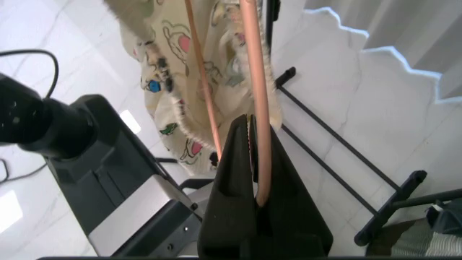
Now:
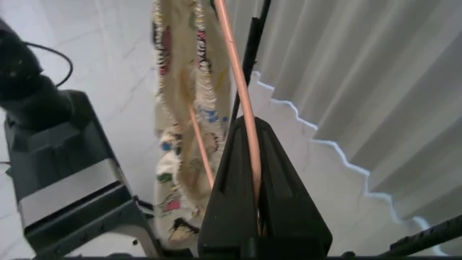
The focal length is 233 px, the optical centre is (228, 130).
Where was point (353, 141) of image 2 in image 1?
[418, 40]
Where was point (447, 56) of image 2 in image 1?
out of view
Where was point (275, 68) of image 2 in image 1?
out of view
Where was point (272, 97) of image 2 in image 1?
[307, 6]
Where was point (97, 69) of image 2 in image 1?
[106, 31]
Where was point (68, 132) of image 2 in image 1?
[103, 151]
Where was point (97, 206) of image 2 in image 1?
[160, 227]
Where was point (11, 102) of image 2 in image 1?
[34, 142]
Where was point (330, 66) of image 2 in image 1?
out of view
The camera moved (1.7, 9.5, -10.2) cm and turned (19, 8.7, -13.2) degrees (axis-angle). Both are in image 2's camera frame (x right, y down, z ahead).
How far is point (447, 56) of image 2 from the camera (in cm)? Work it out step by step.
Same point in image 1: out of view, so can't triangulate
Estimated depth: about 84.7 cm
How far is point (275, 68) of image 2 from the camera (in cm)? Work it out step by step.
Same point in image 1: out of view, so can't triangulate
Estimated depth: about 163.1 cm
